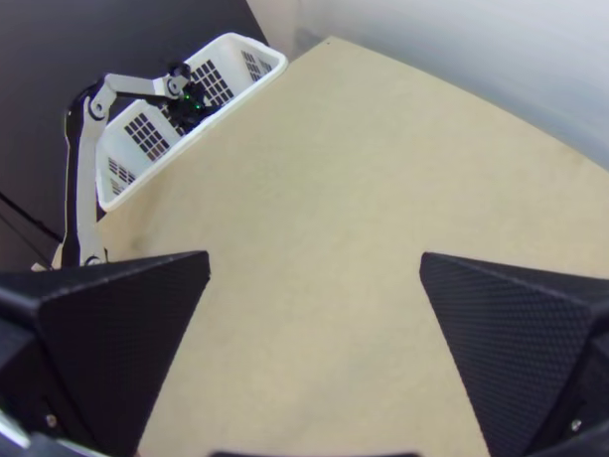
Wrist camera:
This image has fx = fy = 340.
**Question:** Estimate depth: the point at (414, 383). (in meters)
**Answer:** 0.328 metres

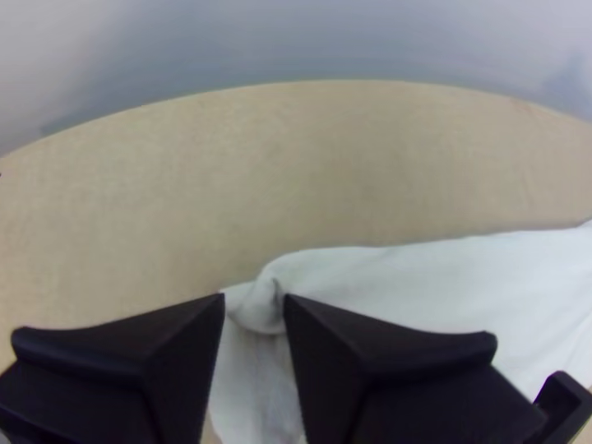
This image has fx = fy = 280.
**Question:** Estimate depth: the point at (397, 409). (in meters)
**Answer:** 0.039 metres

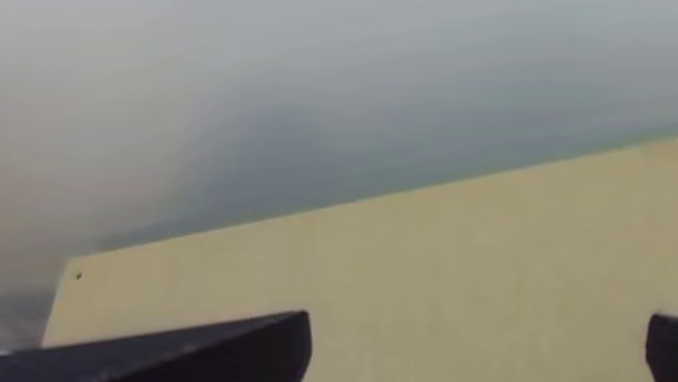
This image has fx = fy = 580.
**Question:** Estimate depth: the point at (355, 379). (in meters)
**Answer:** 0.377 metres

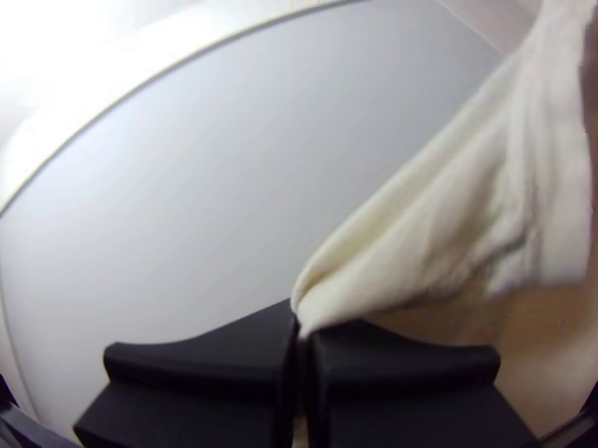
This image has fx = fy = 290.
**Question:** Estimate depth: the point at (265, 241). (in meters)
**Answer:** 0.514 metres

